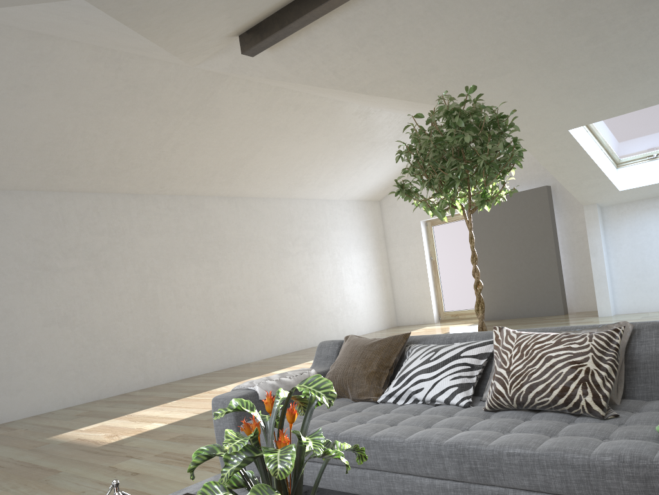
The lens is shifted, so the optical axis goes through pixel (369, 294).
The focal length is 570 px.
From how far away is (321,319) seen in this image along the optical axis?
1082 cm

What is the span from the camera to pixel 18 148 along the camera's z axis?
252 inches

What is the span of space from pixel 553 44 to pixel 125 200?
5951 millimetres

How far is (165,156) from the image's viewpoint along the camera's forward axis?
7.70 meters

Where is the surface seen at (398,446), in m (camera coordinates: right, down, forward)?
(0.11, 0.58, 2.19)

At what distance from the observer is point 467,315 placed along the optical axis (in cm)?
1163

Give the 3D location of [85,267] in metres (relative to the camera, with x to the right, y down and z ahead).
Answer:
(-3.77, -0.37, 7.60)

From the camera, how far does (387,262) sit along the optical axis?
12528 mm

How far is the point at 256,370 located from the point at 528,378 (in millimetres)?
6457

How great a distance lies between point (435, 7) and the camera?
5190 mm

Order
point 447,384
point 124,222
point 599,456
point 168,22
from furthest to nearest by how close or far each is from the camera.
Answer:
1. point 124,222
2. point 168,22
3. point 447,384
4. point 599,456

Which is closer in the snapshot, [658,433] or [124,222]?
[658,433]

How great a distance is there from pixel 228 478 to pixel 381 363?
1816 millimetres

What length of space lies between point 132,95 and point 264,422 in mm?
6055

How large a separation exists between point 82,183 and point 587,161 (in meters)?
6.63

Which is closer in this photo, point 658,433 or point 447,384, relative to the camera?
point 658,433

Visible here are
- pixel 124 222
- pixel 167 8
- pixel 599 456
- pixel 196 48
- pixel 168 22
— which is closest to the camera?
pixel 599 456

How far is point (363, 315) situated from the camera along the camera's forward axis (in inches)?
463

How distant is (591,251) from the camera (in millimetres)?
8734

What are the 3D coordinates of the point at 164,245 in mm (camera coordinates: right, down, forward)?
(-3044, -729, 8497)

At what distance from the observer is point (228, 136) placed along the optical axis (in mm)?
7915

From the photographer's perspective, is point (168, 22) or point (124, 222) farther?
point (124, 222)

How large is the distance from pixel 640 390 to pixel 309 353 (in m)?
7.58
